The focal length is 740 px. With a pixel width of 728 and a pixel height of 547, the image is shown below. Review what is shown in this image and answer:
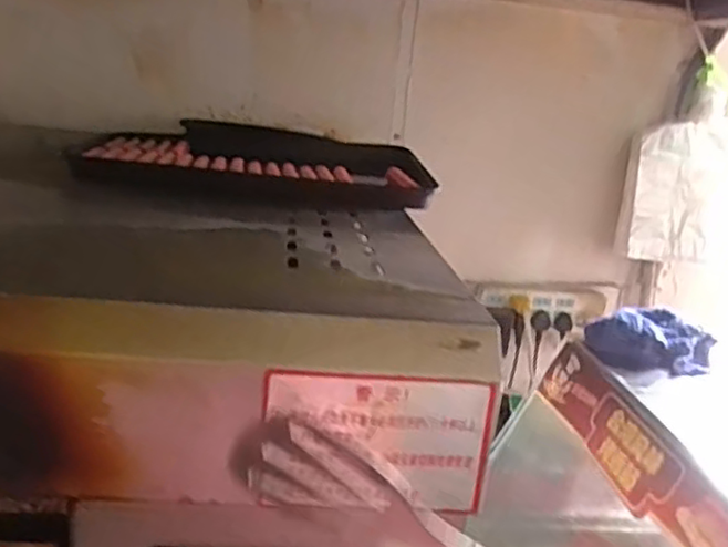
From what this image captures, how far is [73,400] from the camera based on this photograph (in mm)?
392

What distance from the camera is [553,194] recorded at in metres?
1.306

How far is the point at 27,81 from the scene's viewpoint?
126.0 centimetres

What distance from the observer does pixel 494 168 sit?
1.306m

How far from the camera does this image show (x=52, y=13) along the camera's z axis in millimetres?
1246

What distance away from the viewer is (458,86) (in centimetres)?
127.0

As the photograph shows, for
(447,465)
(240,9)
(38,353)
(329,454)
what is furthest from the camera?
(240,9)

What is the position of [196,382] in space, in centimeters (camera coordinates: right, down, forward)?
(-9.3, 6.0, 41.0)

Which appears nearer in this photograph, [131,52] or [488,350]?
[488,350]

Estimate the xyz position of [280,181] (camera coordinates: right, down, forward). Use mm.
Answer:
(-90, -100, 798)

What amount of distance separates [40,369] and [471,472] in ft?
0.810

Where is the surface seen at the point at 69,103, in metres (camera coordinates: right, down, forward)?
(-0.507, -0.292, 1.271)

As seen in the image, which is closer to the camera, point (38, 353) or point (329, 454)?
point (329, 454)

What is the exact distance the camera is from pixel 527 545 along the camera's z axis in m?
1.013

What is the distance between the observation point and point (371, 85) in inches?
49.70

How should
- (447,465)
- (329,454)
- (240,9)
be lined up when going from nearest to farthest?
(329,454) < (447,465) < (240,9)

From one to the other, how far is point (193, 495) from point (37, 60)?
1067 millimetres

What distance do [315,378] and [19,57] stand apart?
110.0 centimetres

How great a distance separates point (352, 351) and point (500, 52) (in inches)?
37.95

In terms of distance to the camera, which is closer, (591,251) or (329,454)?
(329,454)

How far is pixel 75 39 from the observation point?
125.1 cm

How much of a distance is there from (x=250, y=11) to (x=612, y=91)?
0.625m

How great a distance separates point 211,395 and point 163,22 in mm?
1004
